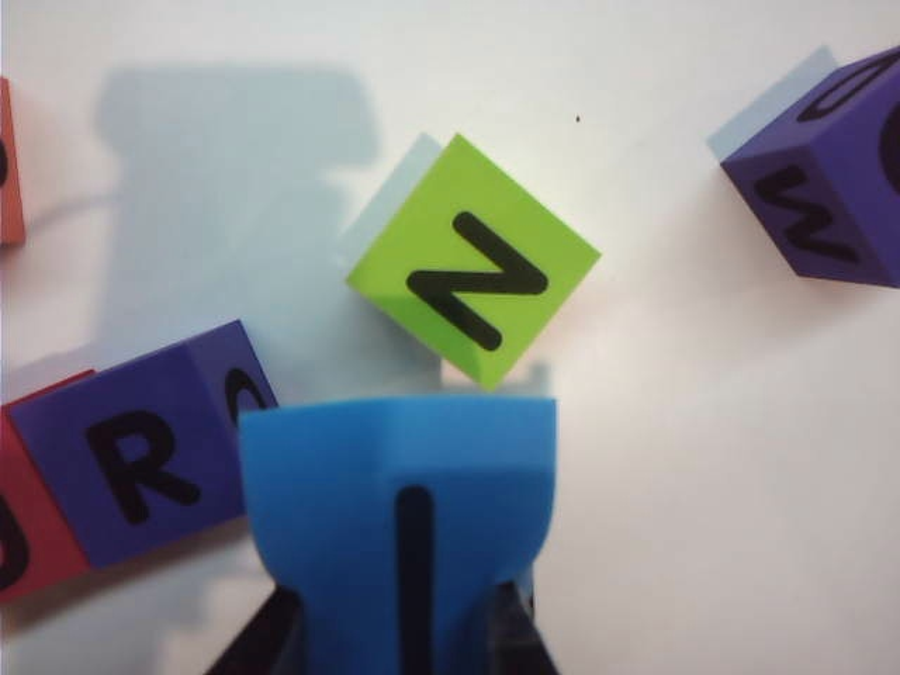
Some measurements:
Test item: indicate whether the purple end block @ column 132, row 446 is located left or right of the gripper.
Left.
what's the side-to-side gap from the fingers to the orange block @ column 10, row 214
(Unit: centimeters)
Left by 13.3 centimeters.
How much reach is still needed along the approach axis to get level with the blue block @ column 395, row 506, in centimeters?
0.9 centimeters.
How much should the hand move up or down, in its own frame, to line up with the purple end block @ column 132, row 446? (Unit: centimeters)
Down by 2.9 centimeters.
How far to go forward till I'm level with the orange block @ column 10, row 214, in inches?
5.0 inches.
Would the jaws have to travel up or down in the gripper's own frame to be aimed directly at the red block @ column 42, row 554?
Down.
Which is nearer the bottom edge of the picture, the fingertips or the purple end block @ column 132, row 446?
The fingertips.
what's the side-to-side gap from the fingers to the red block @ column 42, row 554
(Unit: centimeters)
Left by 10.6 centimeters.
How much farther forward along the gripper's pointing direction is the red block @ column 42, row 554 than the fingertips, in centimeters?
5.9 centimeters.
